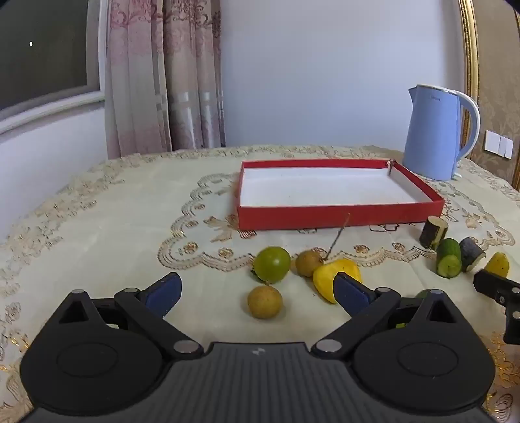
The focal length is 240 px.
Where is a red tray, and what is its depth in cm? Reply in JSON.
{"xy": [315, 193], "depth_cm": 39.8}
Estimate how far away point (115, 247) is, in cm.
28.1
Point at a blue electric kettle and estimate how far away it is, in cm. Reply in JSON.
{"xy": [432, 150], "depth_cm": 46.3}
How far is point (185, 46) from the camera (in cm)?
77.6
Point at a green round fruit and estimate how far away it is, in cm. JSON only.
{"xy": [271, 265], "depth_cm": 21.9}
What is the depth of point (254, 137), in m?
1.328
